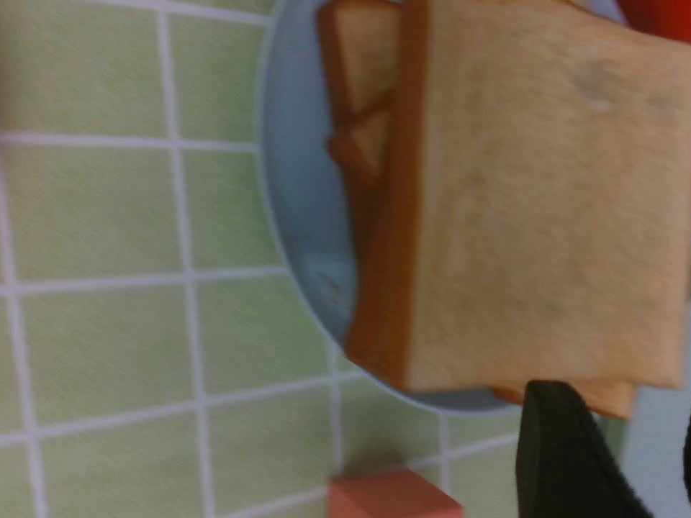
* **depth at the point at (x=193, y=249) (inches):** 9
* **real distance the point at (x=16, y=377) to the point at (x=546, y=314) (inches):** 6
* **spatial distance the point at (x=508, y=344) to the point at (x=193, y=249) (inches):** 4
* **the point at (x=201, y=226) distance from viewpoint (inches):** 9
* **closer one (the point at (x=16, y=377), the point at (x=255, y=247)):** point at (x=16, y=377)
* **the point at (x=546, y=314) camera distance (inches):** 8
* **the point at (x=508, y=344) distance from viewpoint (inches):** 8
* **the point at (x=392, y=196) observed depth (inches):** 8
